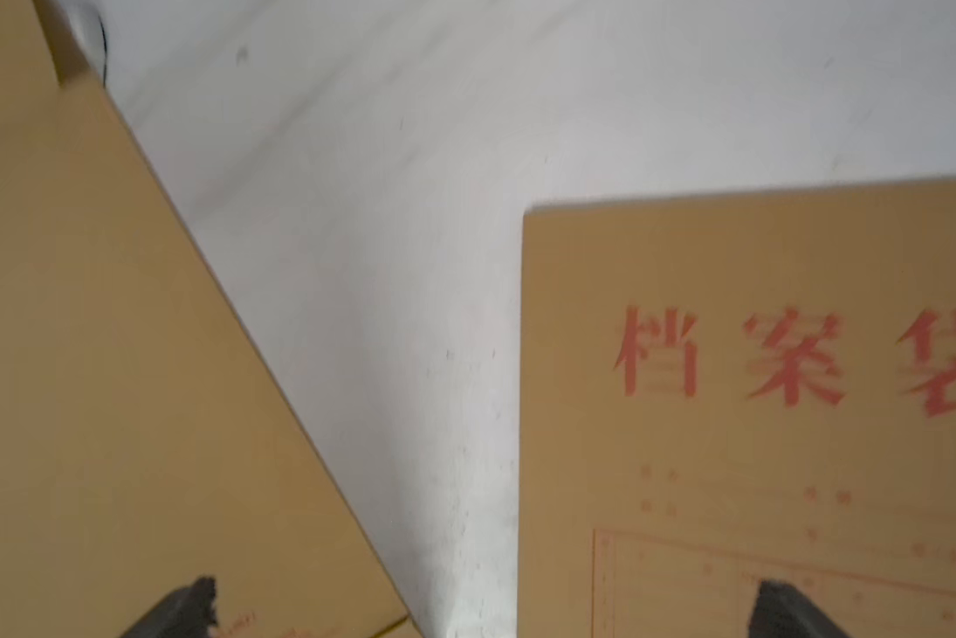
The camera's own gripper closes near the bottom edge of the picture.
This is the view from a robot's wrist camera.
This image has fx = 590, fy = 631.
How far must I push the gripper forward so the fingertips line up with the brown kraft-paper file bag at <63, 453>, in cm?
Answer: 10.0cm
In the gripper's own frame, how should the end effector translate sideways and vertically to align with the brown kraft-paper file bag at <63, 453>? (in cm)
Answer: left 15.3cm / down 5.8cm
